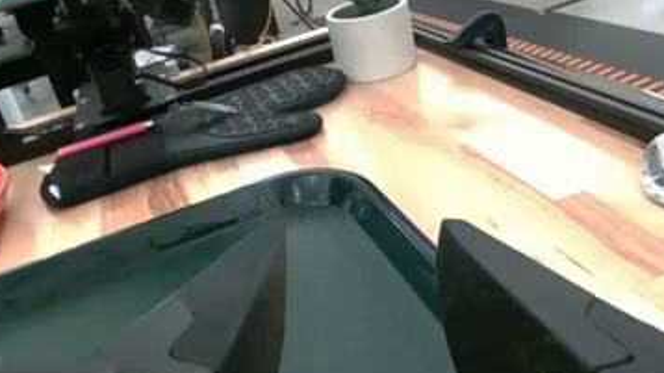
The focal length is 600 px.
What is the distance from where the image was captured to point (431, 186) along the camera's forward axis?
0.469 metres

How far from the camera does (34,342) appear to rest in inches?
15.62

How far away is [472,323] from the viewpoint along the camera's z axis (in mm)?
88

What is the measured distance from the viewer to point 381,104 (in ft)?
2.084

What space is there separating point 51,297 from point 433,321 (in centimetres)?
28.1

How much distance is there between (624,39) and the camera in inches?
128.25

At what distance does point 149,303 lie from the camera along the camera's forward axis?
40.7cm

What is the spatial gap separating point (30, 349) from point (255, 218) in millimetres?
180

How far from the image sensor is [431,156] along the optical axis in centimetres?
51.1

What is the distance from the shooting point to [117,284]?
435mm

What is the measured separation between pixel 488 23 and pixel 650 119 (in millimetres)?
288

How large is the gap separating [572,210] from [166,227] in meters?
0.293

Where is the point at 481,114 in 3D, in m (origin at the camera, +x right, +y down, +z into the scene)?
(0.138, -0.068, 0.563)

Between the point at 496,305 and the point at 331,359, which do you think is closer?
the point at 496,305

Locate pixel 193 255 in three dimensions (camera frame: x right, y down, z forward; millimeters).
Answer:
(-103, 51, 447)

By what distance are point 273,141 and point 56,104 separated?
0.701m

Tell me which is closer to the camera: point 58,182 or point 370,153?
point 370,153

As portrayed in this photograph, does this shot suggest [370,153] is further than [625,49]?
No

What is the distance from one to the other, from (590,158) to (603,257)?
0.387 feet

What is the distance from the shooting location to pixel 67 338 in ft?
1.288

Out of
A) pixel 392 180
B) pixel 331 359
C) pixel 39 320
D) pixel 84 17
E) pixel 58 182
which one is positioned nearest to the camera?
pixel 331 359

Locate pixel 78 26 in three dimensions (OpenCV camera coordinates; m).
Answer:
(-0.285, -0.179, 0.652)

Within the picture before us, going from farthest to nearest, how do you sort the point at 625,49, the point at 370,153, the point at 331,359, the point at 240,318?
the point at 625,49
the point at 370,153
the point at 331,359
the point at 240,318
